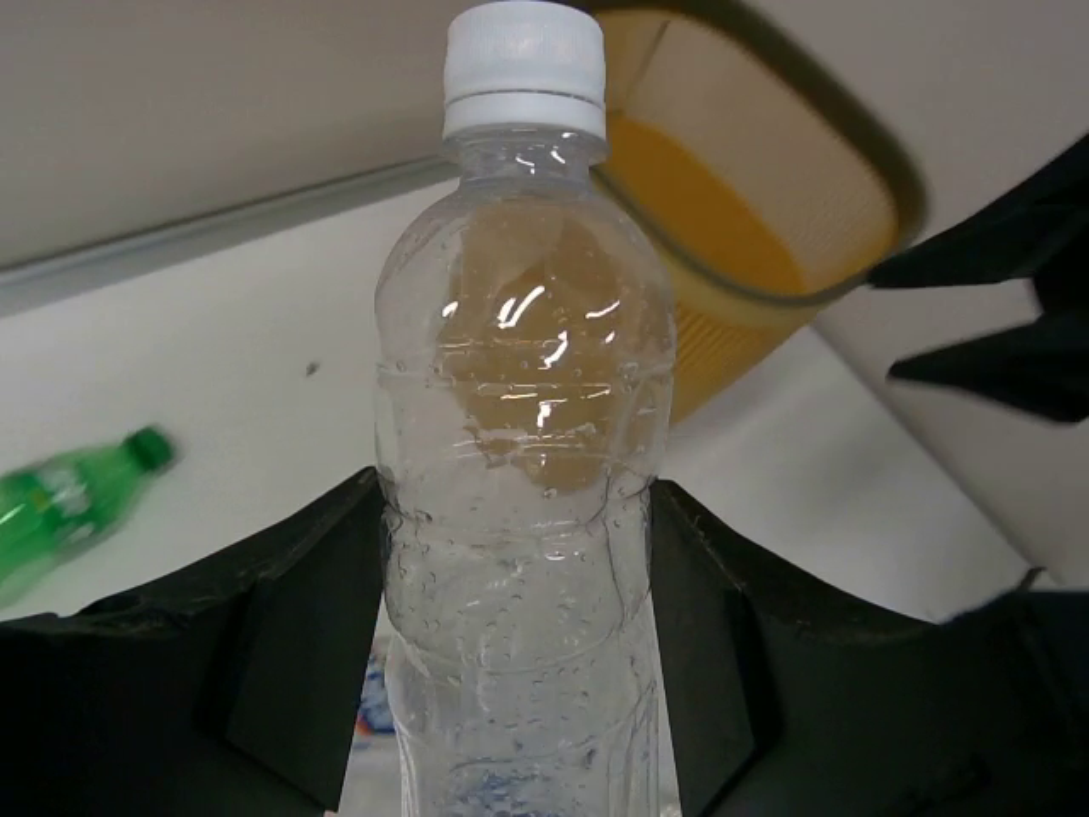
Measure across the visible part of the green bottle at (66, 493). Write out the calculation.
Real size: about 5.9 cm
Edges: (44, 461), (97, 538)
Size in pixels = sqrt((97 - 44)^2 + (538 - 461)^2) = 93 px
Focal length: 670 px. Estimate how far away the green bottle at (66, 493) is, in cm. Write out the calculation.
Depth = focal length * real size / size in pixels = 670 * 5.9 / 93 = 42.5 cm
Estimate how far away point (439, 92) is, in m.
0.678
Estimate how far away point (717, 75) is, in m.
0.493
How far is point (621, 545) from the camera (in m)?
0.130
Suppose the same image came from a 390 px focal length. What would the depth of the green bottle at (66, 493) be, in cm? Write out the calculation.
Depth = focal length * real size / size in pixels = 390 * 5.9 / 93 = 24.7 cm
